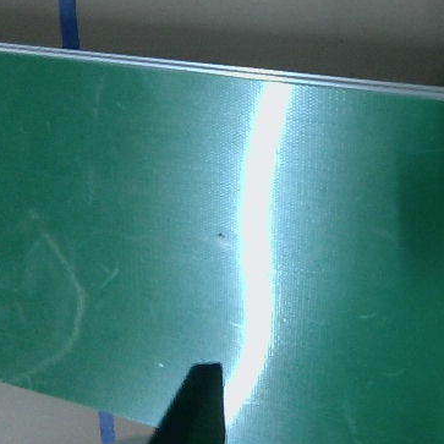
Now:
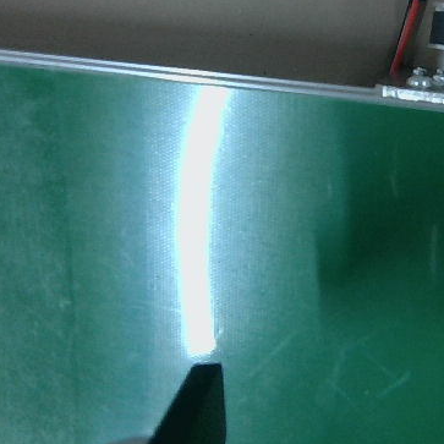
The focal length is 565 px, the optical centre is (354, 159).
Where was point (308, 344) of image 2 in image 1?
[396, 317]
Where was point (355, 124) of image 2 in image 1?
[443, 120]
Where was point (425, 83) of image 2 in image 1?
out of view
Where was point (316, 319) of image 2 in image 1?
[403, 295]
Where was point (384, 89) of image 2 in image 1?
out of view
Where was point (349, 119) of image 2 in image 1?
[438, 115]
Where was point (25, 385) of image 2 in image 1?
[145, 347]
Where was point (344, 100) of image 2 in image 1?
[434, 99]
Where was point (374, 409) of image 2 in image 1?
out of view
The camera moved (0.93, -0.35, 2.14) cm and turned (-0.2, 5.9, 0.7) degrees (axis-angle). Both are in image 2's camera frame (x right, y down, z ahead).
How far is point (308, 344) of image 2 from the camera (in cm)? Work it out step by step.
Same point in image 1: (396, 317)
Lens distortion: small
Without the rotation = (396, 317) rotated by (0.2, -5.9, -0.7) degrees = (340, 314)
Parallax in x = 340 - 308 = 32 px
Pixels from centre = 340 - 354 = -14 px
Depth = (focal length * move right - pixels from centre * move ahead) / parallax = (565 * 0.93 - (-14) * 2.14) / 32 = (525.45 - (-29.96)) / 32 = 555.41 / 32 = 17.4 cm
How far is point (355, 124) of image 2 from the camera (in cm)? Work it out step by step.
Same point in image 1: (443, 120)
Lens distortion: small
Without the rotation = (443, 120) rotated by (0.2, -5.9, -0.7) degrees = (384, 118)
Parallax in x = 384 - 355 = 29 px
Pixels from centre = 384 - 354 = 30 px
Depth = (focal length * move right - pixels from centre * move ahead) / parallax = (565 * 0.93 - 30 * 2.14) / 29 = (525.45 - 64.2) / 29 = 461.25 / 29 = 15.9 cm
